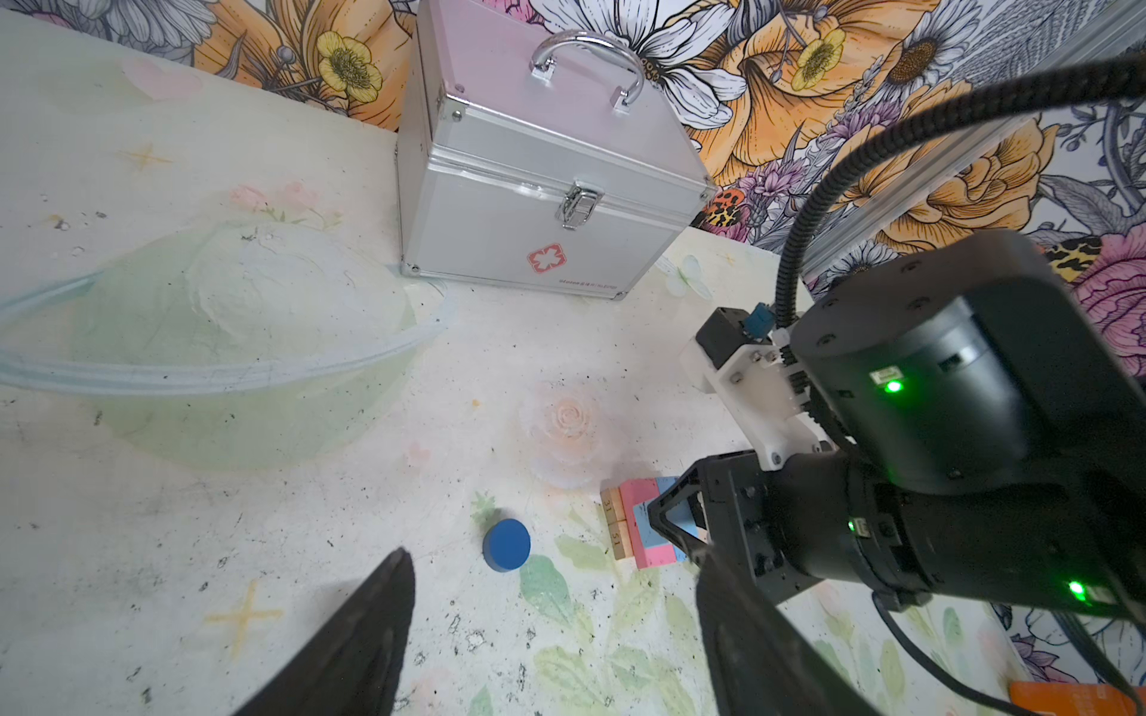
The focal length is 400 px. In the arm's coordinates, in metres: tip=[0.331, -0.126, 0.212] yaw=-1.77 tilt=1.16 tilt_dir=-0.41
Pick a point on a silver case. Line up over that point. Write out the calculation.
Silver case: at (507, 138)
Going straight down, the gripper lands at: (408, 636)
Offset right in the picture ≈ -0.013 m (as if seen from straight overhead; perspective puts the point's pixel right of the landing spot)
Offset up in the picture ≈ 0.256 m
Picture right, in the arm's axes = (cos(yaw), sin(yaw)) = (cos(-1.77), sin(-1.77)) = (-0.198, -0.980)
Picture up, in the arm's axes = (-sin(yaw), cos(yaw)) = (0.980, -0.198)
Move = offset right * picture right + offset up * picture up = -0.013 * (-0.198, -0.980) + 0.256 * (0.980, -0.198) = (0.253, -0.038) m
New position = tip + move = (0.331, -0.126) + (0.253, -0.038) = (0.584, -0.164) m
Length of the move = sqrt(0.253^2 + (-0.038)^2) = 0.256 m
Already lined up (within 0.02 m)? 0.256 >= 0.02, so no
